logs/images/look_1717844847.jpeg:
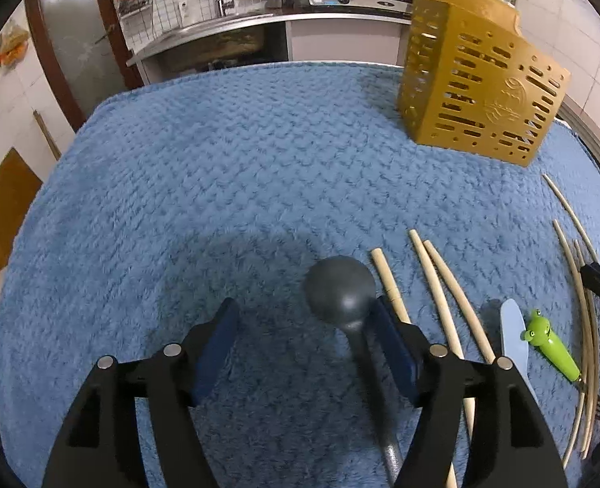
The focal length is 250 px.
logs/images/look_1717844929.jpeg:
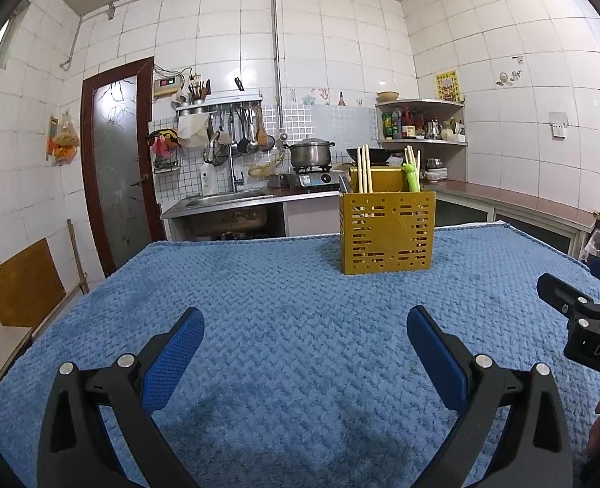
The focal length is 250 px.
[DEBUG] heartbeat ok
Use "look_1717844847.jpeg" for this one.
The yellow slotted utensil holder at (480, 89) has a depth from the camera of 5.0 inches.
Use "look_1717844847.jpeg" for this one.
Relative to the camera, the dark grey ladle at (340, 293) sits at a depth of 4.4 inches.
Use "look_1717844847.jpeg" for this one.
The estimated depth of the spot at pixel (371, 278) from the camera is 4.8 inches.
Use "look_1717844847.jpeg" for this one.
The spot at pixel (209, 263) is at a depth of 5.5 inches.
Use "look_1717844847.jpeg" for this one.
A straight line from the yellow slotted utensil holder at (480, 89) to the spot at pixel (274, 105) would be 7.7 inches long.
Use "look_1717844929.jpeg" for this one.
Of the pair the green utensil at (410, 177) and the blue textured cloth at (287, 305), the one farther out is the green utensil.
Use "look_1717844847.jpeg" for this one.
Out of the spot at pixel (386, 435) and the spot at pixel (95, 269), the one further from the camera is the spot at pixel (95, 269).
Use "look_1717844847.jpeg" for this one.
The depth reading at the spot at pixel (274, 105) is 8.8 inches.
